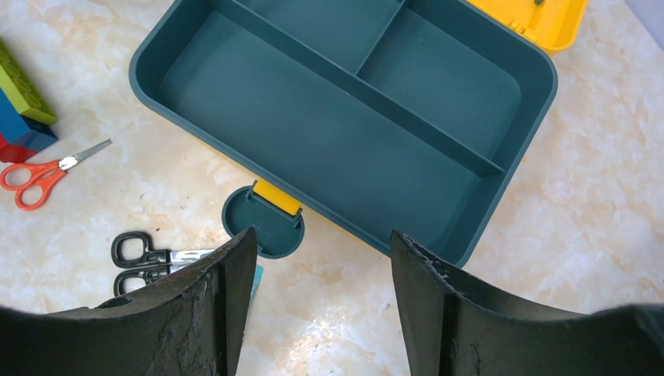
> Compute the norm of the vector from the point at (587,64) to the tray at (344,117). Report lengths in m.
0.307 m
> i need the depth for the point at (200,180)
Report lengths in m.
0.305 m
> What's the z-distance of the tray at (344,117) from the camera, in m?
0.213 m
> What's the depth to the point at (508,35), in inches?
8.1 in
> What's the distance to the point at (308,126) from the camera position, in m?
0.211 m
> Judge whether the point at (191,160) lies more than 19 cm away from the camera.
yes
